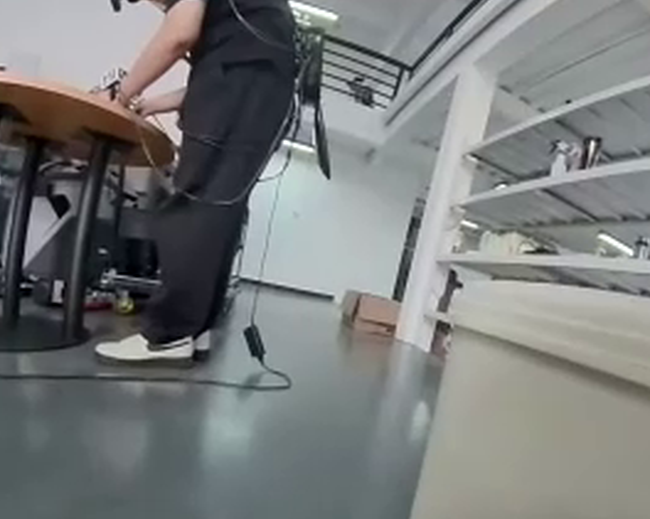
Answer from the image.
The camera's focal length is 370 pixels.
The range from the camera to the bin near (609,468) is 5.3 inches.
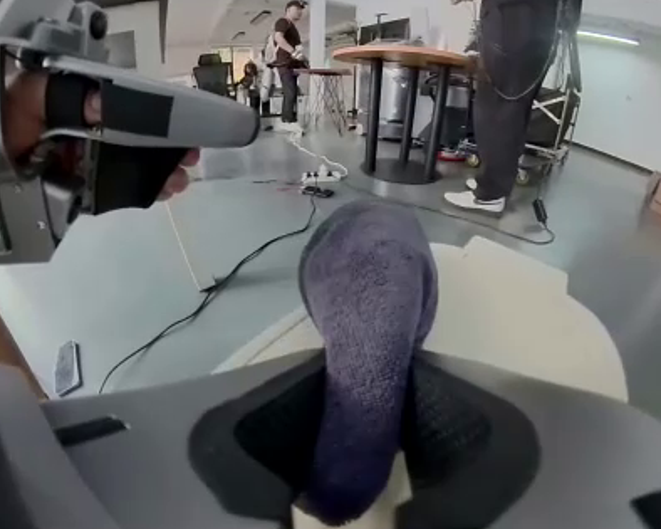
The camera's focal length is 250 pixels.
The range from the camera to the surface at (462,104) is 61.2 inches.
